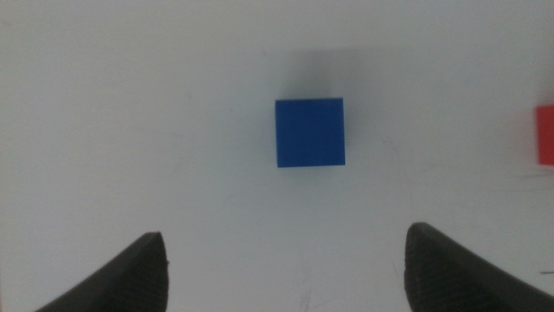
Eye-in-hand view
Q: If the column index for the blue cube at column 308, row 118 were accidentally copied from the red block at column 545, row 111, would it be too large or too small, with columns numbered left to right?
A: Too large.
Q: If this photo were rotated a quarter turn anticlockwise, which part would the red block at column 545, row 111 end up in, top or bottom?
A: Top.
